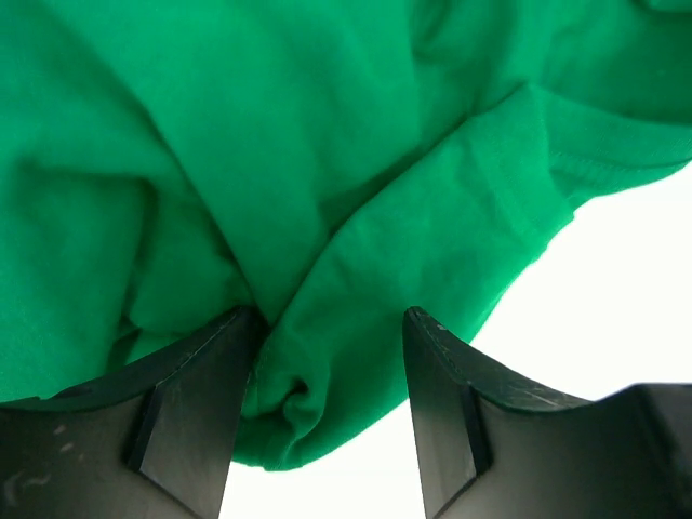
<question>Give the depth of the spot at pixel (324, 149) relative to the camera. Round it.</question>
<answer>5 in</answer>
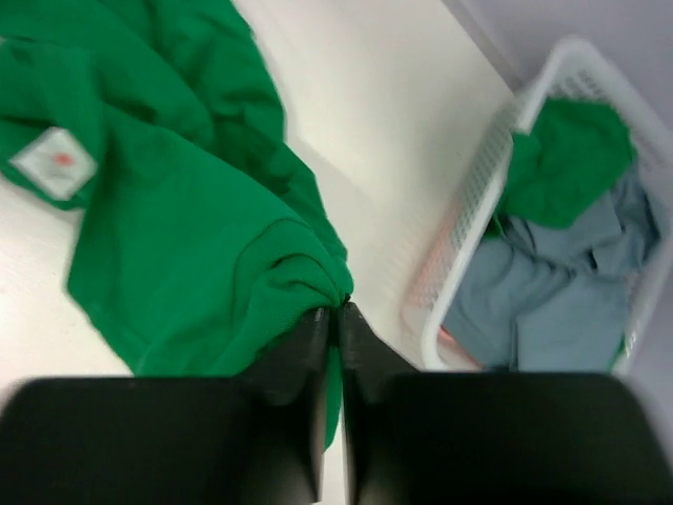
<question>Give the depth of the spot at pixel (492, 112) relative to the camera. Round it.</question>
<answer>19 in</answer>
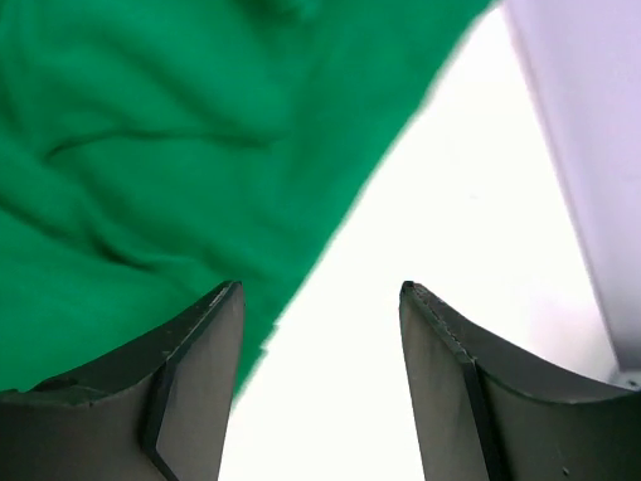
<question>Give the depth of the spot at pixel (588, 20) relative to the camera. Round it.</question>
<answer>12 in</answer>
